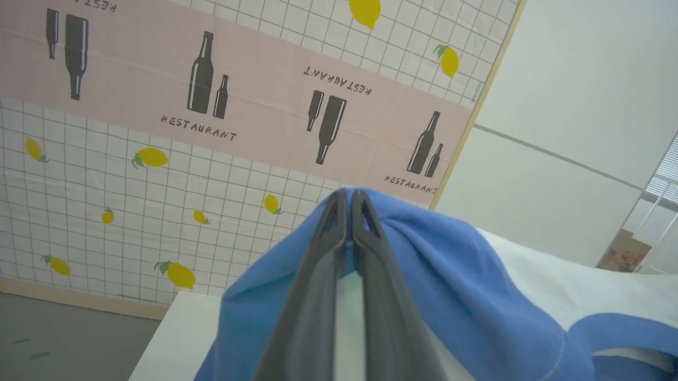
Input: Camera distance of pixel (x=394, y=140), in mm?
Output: It's 718 mm away.
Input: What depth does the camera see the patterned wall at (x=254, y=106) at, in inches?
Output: It's roughly 25.0 in from the lens.
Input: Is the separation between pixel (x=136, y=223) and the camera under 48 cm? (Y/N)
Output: N
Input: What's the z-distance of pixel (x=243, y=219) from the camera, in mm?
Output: The depth is 732 mm.
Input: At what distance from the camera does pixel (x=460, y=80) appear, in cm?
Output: Estimated at 69.2 cm.
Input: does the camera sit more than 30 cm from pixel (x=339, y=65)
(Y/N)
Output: Y
